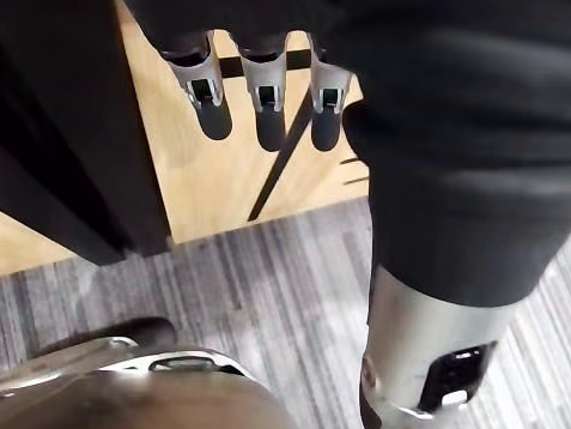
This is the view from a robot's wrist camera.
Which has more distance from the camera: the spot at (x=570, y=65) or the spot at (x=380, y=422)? spot at (x=380, y=422)
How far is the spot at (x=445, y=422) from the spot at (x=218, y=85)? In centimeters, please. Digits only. 13.8
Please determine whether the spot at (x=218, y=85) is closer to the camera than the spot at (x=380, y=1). No.
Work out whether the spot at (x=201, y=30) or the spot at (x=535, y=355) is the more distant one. spot at (x=535, y=355)
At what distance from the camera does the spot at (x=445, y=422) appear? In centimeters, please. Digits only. 9.3
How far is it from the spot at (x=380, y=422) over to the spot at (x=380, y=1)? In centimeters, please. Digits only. 10.1
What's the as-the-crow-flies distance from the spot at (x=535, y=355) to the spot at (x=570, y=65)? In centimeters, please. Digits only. 92.7
